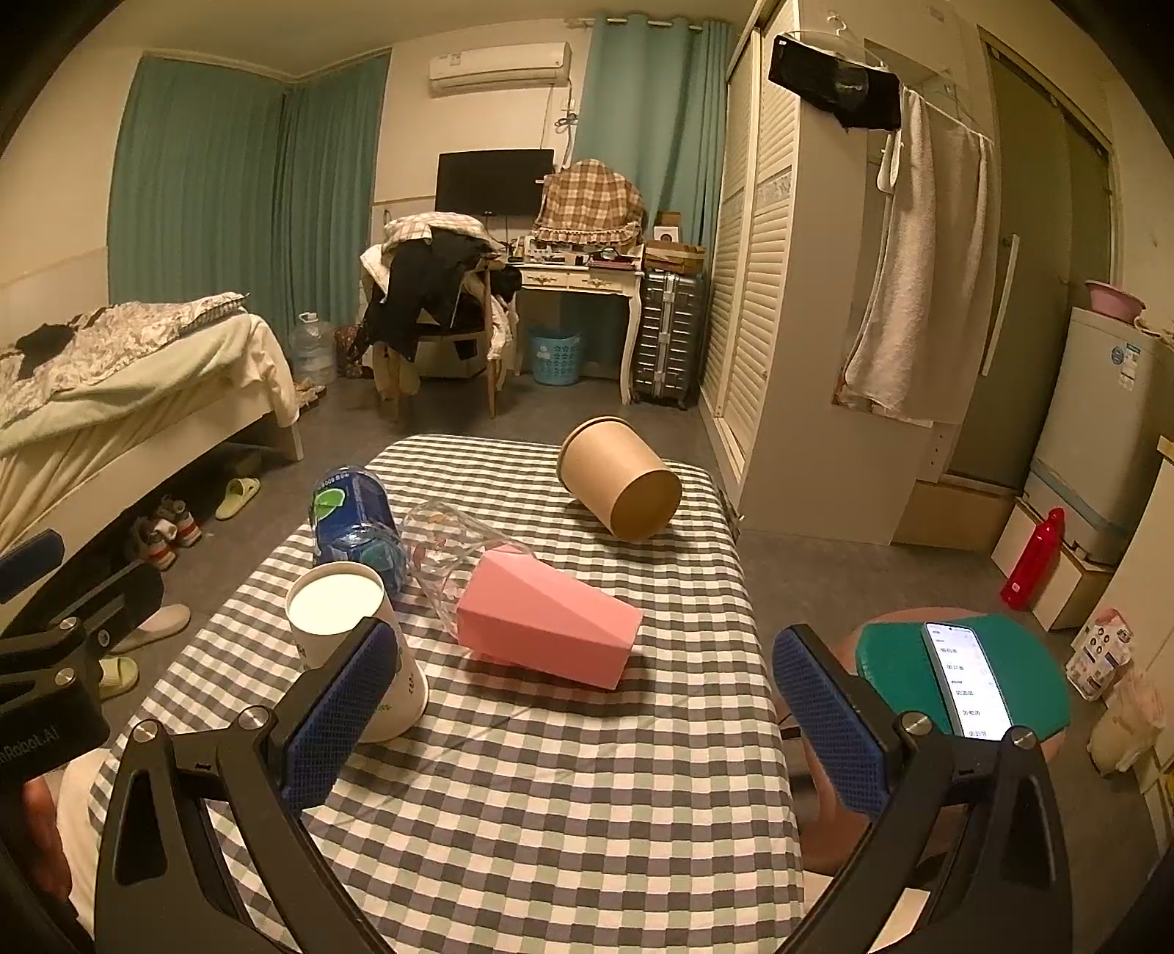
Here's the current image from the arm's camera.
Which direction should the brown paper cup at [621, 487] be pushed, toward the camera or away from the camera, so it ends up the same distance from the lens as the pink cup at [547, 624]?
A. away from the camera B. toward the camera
B
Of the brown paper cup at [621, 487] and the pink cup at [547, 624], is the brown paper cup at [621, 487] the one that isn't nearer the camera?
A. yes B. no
A
